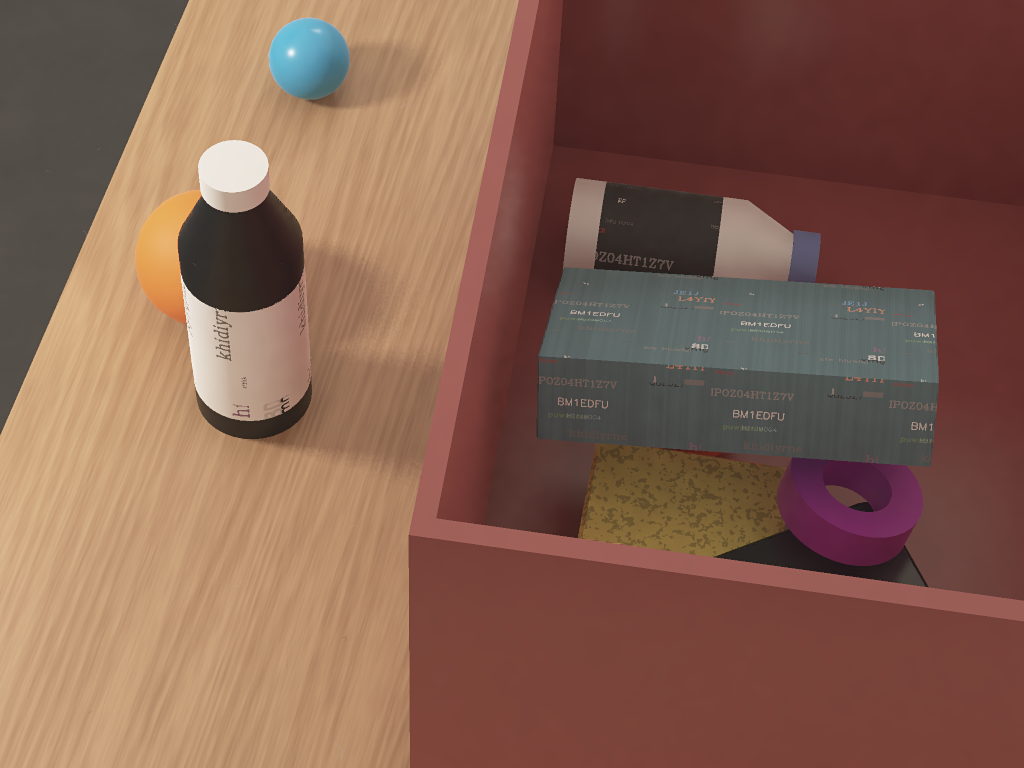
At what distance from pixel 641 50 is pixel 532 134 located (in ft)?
0.433

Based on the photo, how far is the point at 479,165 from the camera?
1.242 m

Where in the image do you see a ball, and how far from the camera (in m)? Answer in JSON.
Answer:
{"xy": [309, 58], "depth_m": 1.233}

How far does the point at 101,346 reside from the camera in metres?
1.163

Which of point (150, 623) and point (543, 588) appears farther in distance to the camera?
point (150, 623)

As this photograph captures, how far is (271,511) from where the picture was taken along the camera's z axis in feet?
3.636

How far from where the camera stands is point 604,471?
1080 millimetres

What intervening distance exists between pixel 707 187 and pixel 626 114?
0.057 meters

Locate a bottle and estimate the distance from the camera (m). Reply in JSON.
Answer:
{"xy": [245, 297], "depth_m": 1.047}

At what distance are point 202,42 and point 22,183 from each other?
80.8 centimetres

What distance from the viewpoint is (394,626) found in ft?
3.522

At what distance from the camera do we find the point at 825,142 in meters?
1.216

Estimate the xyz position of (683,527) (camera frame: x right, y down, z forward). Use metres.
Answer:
(0.077, 0.064, 1.063)

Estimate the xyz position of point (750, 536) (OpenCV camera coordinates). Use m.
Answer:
(0.106, 0.068, 1.061)

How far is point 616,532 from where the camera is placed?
1.060m

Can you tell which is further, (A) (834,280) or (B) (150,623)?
(A) (834,280)

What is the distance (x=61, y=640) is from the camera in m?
1.064

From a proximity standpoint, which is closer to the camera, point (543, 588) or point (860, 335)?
point (543, 588)

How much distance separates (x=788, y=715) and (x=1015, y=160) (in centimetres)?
41.5
